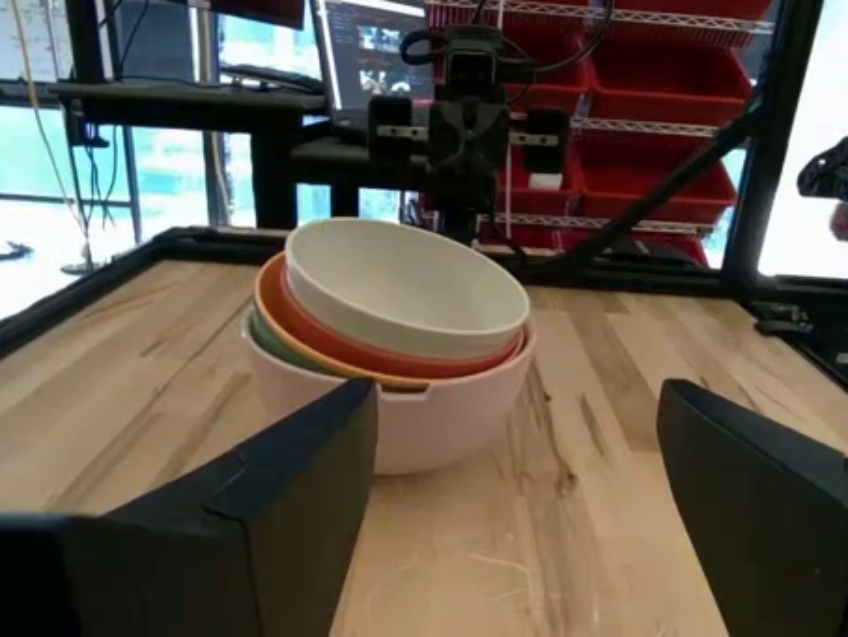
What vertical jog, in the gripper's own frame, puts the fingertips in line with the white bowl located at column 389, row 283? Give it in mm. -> down 69
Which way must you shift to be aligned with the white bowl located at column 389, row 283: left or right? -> left
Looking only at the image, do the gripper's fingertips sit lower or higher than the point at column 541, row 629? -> higher
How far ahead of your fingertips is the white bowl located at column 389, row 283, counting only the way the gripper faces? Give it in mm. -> 295
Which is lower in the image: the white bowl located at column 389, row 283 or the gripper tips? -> the gripper tips
